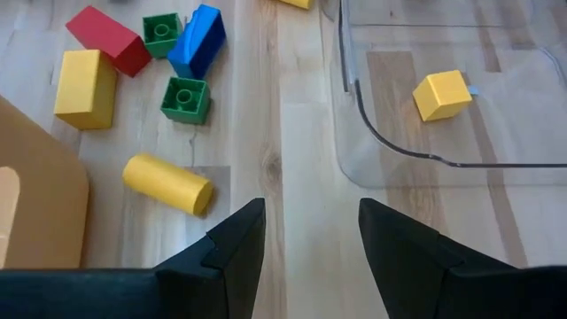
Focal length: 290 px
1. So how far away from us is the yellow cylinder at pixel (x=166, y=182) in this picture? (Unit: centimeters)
21.5 centimeters
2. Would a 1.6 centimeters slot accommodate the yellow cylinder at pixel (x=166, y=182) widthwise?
no
